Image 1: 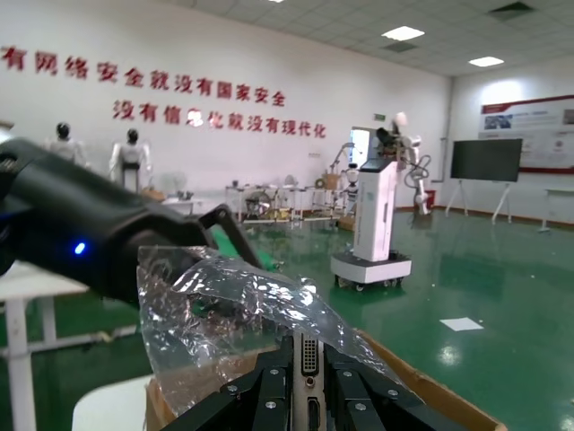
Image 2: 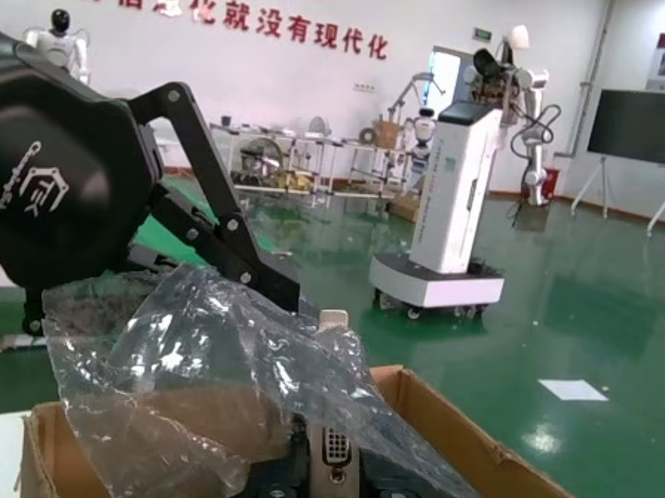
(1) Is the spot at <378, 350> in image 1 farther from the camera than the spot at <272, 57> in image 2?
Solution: No.
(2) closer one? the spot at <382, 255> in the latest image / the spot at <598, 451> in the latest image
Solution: spot at <598, 451> in the latest image
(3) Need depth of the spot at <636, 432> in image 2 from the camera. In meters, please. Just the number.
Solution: 2.47
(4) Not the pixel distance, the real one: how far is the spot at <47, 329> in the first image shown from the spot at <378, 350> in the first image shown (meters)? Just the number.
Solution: 2.22
